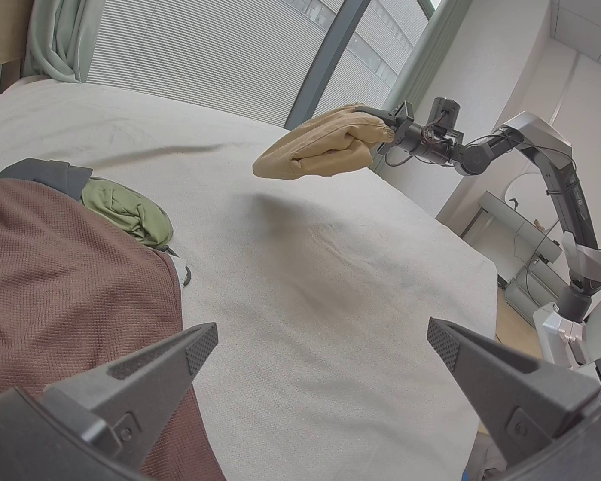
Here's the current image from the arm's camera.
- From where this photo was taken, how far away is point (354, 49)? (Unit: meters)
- Somewhere near 1.188 m.
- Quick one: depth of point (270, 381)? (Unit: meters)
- I'd estimate 0.210 m.
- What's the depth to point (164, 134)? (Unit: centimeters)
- Estimated at 51.3 cm.
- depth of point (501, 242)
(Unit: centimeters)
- It's 194.6 cm away.
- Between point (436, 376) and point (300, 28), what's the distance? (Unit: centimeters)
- They're about 169.1 cm apart.
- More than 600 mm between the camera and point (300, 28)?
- Yes.
